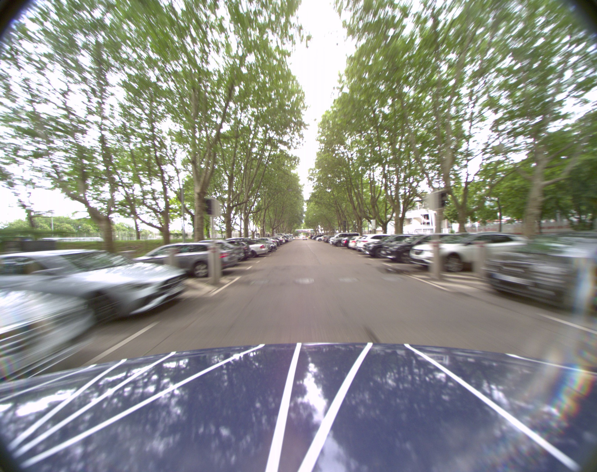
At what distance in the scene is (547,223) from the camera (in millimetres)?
34740

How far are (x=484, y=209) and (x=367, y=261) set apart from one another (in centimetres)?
4640

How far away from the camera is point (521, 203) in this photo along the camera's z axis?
34.8 metres

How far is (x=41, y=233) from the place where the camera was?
13000mm

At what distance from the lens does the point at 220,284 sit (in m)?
7.42

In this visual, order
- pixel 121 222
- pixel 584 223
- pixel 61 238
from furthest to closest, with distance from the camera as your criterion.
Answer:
pixel 121 222 → pixel 584 223 → pixel 61 238

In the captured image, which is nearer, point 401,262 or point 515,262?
point 515,262

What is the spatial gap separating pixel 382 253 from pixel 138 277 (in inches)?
433

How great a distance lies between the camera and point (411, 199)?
119 feet

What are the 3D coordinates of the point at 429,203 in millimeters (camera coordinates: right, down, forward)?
(4526, -1199, 7295)

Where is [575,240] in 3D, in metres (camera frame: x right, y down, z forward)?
(6.69, 0.06, 5.09)

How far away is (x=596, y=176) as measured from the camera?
92.9 feet

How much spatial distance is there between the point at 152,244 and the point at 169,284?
27747 mm

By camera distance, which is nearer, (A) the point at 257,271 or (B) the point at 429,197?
(B) the point at 429,197

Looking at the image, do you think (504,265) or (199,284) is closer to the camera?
(504,265)

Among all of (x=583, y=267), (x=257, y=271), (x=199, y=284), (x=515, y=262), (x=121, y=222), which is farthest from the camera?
(x=121, y=222)

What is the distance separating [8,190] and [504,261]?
39.4 m

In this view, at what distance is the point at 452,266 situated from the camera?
8.16 metres

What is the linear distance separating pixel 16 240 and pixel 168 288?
48.0ft

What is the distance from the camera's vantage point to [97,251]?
1906cm

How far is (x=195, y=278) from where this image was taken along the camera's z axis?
27.5 ft

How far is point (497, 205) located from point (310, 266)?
58204 mm

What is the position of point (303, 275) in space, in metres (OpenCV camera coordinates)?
(0.17, 1.59, 8.87)
